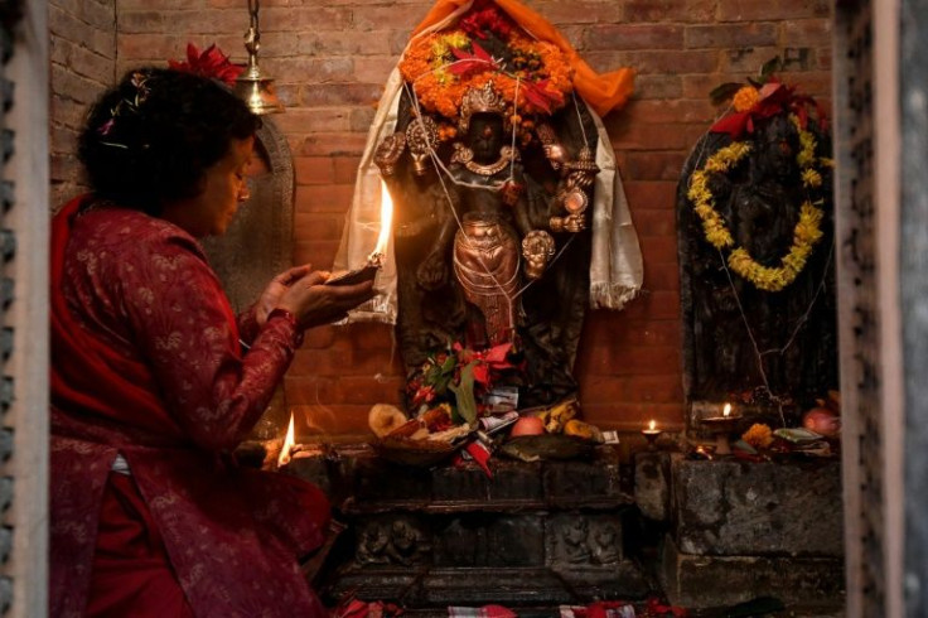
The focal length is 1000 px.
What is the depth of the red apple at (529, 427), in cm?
421.9
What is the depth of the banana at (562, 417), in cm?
434.4
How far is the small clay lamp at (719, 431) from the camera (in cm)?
397.9
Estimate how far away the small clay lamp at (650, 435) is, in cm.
411.7
